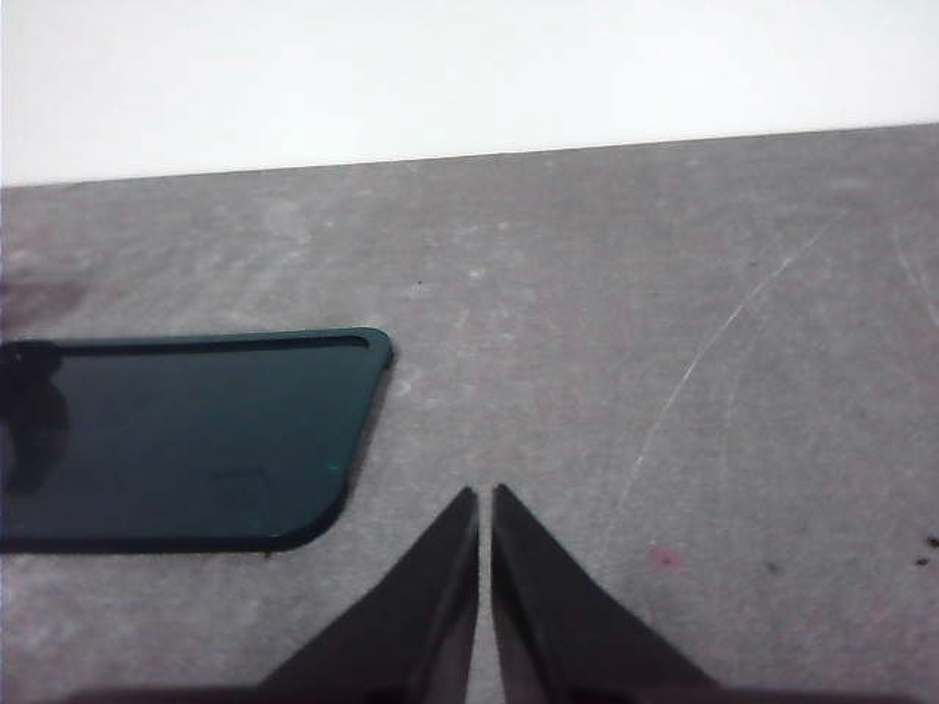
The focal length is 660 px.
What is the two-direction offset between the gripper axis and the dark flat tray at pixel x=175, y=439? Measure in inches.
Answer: Move the gripper 6.1in left and 3.6in down.
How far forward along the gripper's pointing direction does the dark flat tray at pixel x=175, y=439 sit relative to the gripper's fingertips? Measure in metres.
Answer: 0.193m.
